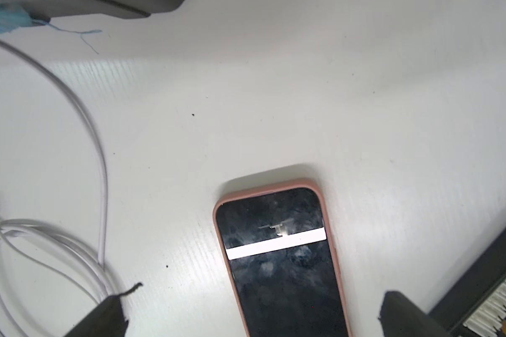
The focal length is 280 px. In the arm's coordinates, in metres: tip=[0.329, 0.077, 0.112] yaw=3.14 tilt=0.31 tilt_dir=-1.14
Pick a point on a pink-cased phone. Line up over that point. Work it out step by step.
Pink-cased phone: pixel (288, 295)
Where the gripper would land: (271, 210)
Offset right in the image ~ 0.013 m
Offset up in the image ~ -0.058 m
Image right, in the arm's axes = (cos(yaw), sin(yaw)) = (cos(3.14), sin(3.14)) = (-1.000, 0.002)
Image up, in the arm's axes = (-sin(yaw), cos(yaw)) = (-0.002, -1.000)
Move = offset right * image right + offset up * image up = 0.013 * (-1.000, 0.002) + (-0.058) * (-0.002, -1.000) = (-0.013, 0.058) m
Goal = tip + move = (0.329, 0.077) + (-0.013, 0.058) = (0.316, 0.135) m
Distance to move = sqrt((-0.013)**2 + 0.058**2) = 0.059 m
Already lined up (within 0.02 m)? 0.059 >= 0.02, so no
